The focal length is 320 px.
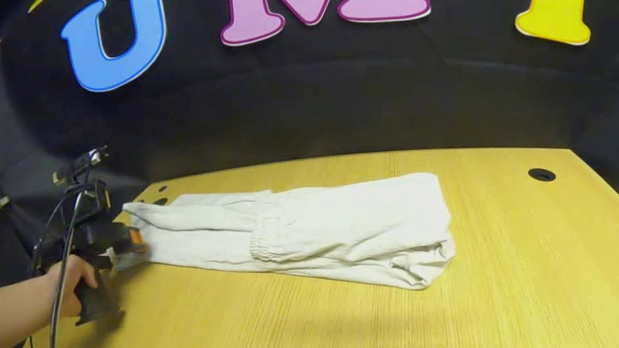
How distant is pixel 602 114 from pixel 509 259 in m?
0.498

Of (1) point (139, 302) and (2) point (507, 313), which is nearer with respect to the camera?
(2) point (507, 313)

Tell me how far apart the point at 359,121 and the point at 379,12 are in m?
0.261

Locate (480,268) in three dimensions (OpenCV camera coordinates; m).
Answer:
(0.203, 0.124, 0.322)

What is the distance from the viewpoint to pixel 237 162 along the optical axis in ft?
2.545

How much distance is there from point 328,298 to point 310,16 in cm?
50.4

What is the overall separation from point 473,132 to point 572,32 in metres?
0.338

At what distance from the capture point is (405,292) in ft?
1.057

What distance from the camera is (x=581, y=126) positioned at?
0.505 metres

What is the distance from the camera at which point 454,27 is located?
458 millimetres

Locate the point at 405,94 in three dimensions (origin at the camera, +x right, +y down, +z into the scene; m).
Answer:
(0.173, -0.180, 0.578)

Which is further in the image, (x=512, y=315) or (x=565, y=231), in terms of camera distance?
(x=565, y=231)

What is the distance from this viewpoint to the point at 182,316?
1.211 ft

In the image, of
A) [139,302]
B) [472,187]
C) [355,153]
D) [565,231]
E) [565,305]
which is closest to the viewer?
[565,305]

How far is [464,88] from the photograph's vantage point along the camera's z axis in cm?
53.7

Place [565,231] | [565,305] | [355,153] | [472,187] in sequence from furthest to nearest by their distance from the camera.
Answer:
[355,153]
[472,187]
[565,231]
[565,305]

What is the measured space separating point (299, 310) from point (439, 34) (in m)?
0.534

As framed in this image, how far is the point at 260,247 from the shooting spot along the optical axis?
0.448m

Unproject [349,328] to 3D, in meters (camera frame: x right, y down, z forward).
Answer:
(0.037, 0.182, 0.293)

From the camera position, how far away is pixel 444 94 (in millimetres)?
557

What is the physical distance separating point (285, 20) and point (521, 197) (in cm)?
53.6

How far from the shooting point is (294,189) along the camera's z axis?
0.628 metres

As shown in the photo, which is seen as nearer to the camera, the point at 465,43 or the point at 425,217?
the point at 425,217
